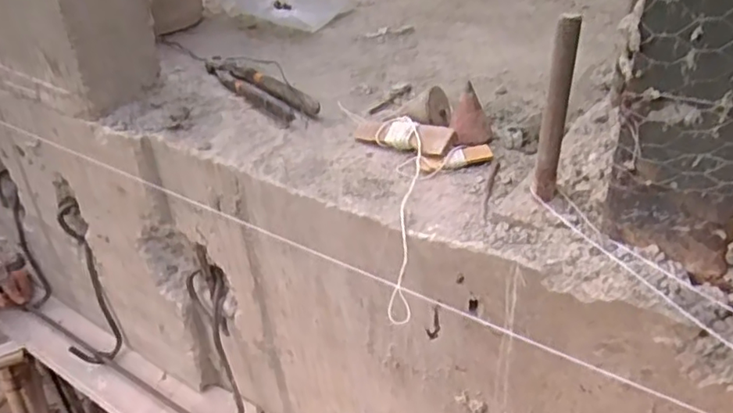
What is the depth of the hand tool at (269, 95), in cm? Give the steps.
Edge pixels: (205, 62), (315, 117)
Real span parallel to the image plane ≈ 14.0 cm
Span in pixels = √((315 − 205)² + (117 − 62)²) = 123 px
Focal length ≈ 610 px
Depth = focal length × real span / span in pixels = 610 × 14.0 / 123 = 69.4 cm
